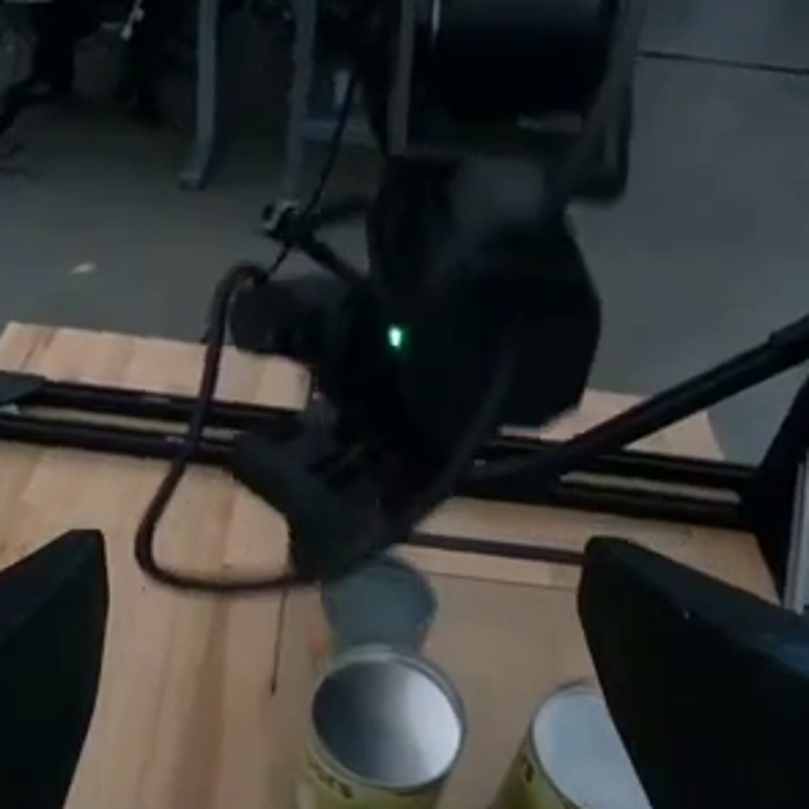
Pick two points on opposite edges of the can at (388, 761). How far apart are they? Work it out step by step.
Actual size ≈ 5.7 cm
Endpoints: (308, 747), (448, 773)
Size in the image = sqrt((448 - 308)^2 + (773 - 747)^2) = 142 px
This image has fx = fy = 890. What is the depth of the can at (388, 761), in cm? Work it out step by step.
Depth = focal length * actual size / size in the image = 890 * 5.7 / 142 = 35.7 cm
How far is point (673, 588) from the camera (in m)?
0.090
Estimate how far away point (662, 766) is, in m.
0.091
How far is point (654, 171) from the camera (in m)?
3.388
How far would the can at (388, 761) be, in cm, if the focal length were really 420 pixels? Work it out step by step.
Depth = focal length * actual size / size in the image = 420 * 5.7 / 142 = 16.9 cm
